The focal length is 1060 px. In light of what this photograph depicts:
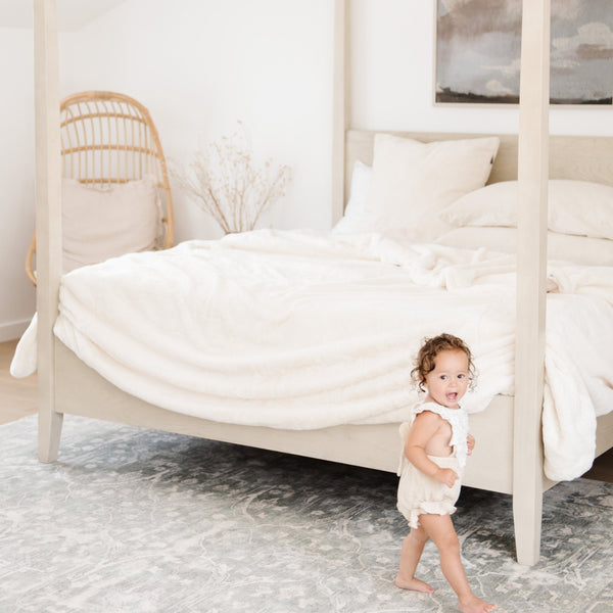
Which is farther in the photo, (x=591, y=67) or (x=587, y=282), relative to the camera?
(x=591, y=67)

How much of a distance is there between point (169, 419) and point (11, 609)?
89cm

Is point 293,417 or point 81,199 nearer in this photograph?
point 293,417

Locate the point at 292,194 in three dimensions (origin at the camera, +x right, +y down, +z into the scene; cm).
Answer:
(-6, -51, 484)

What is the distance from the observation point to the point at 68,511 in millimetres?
2859

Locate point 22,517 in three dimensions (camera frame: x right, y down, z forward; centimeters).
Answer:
(-75, 56, 281)

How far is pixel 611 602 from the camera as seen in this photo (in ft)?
7.46

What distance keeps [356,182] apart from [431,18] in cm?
73

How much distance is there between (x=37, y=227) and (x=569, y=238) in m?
1.71

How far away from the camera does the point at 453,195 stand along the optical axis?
13.2 feet

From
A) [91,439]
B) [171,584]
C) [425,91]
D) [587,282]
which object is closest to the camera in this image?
[171,584]

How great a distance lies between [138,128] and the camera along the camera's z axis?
5.19 m

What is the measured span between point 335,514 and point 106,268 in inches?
41.3

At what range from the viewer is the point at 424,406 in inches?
87.8

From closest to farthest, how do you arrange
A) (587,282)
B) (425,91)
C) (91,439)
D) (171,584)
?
(171,584) < (587,282) < (91,439) < (425,91)

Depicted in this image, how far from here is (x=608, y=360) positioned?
8.68 feet

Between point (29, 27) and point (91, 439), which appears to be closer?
point (91, 439)

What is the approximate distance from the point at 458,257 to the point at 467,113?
1.19 meters

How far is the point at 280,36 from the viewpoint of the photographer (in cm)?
477

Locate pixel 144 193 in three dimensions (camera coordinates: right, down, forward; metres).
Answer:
(-0.75, -0.52, 4.92)

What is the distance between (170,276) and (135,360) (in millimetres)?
270

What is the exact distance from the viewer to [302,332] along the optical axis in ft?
9.08

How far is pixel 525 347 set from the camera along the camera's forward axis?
7.98 feet
